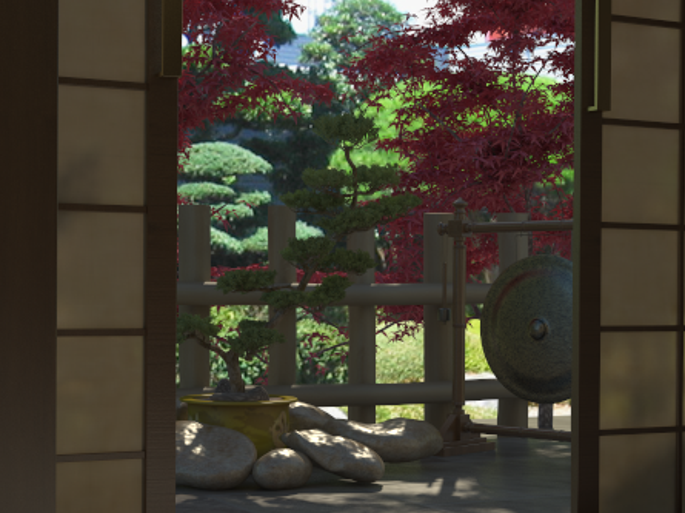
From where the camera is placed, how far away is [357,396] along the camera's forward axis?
5836mm

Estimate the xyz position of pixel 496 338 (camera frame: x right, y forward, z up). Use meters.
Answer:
(0.62, 5.56, -0.33)

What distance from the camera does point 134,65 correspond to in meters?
2.77

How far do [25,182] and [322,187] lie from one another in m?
2.59

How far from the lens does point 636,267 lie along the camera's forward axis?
133 inches

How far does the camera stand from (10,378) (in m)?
2.43

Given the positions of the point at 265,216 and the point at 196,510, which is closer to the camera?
the point at 196,510

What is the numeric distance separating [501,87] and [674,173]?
4.02 metres

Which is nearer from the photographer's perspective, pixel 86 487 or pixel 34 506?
pixel 34 506

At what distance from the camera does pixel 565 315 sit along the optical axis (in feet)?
17.5

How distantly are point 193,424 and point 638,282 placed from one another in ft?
6.29

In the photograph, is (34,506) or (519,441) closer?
(34,506)

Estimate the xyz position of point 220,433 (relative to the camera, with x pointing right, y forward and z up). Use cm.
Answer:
(-42, 468, -61)

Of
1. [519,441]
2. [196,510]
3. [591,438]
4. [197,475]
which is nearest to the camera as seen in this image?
[591,438]

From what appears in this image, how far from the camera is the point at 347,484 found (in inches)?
185

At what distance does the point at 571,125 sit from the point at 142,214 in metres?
4.62

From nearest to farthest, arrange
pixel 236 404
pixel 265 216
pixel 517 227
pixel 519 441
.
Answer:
1. pixel 236 404
2. pixel 517 227
3. pixel 519 441
4. pixel 265 216

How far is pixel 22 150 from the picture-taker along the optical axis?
8.03 ft

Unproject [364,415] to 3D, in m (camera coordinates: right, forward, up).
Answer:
(0.09, 5.96, -0.69)

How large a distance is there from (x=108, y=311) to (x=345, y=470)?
203 centimetres

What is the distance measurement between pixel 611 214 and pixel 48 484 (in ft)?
5.16

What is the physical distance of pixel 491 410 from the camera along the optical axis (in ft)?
32.7

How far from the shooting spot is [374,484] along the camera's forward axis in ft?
15.4
